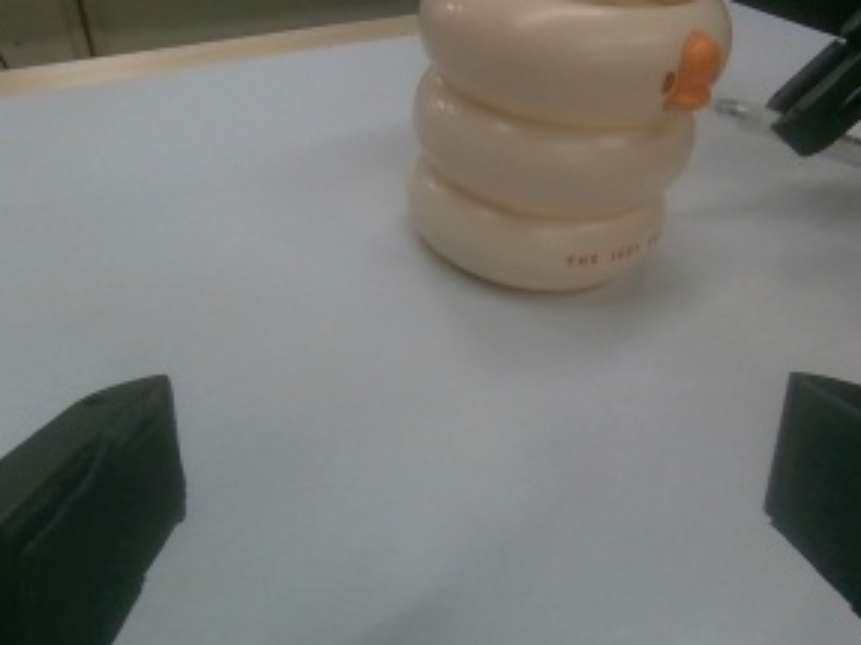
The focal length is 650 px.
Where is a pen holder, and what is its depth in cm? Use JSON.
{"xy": [568, 82], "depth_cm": 19.0}
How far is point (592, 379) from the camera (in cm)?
21.7
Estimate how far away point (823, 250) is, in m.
0.286
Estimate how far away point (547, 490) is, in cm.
18.4
